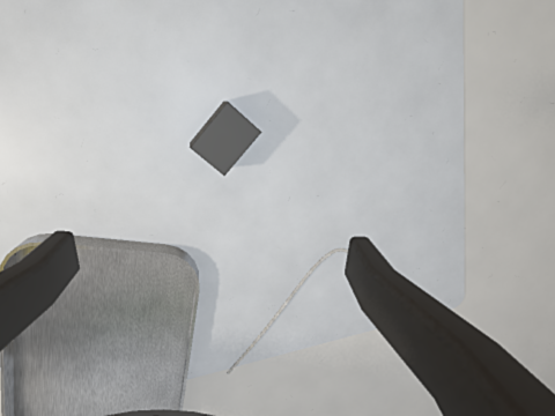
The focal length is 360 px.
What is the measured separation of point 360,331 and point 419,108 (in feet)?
0.913

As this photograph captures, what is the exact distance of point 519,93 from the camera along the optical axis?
1.392 ft

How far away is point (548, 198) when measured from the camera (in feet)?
1.562

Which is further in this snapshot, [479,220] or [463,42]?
[479,220]

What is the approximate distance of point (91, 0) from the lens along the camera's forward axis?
0.298 metres

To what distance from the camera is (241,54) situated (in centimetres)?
34.1

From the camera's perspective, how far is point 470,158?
435 mm

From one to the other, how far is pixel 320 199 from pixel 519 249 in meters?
0.282

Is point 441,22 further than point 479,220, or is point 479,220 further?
point 479,220

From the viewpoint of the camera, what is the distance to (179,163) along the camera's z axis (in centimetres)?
35.6

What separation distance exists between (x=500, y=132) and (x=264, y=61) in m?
0.284

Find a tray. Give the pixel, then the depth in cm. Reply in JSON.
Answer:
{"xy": [106, 334], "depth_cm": 38.8}

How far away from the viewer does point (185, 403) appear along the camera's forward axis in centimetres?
44.5

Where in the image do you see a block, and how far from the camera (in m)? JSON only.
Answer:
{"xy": [224, 138], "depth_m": 0.318}

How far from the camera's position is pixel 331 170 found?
1.301 ft

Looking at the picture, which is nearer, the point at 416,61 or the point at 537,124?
the point at 416,61

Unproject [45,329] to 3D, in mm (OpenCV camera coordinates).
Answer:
(-256, 135, 369)

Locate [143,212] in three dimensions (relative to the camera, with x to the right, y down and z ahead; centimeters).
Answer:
(-14.1, 0.4, 36.1)

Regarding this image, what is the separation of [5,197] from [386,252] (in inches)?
16.52
